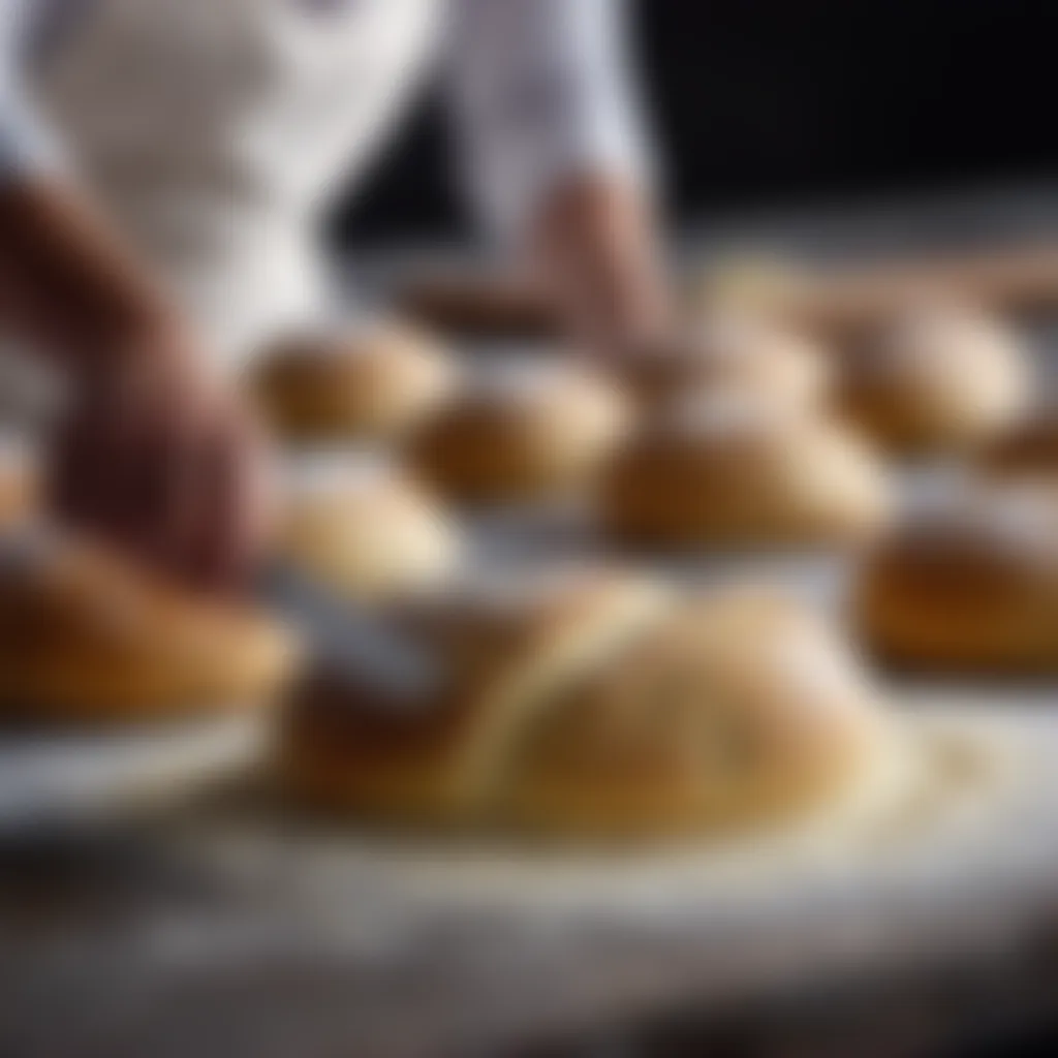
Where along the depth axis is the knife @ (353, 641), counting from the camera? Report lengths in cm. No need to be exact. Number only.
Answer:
156
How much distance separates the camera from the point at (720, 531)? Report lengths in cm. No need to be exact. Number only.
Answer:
194
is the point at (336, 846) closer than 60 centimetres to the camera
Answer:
Nope
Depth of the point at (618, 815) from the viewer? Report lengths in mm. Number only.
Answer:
1505
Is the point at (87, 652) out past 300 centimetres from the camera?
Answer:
Nope
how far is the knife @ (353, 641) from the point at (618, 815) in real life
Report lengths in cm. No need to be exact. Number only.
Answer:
13
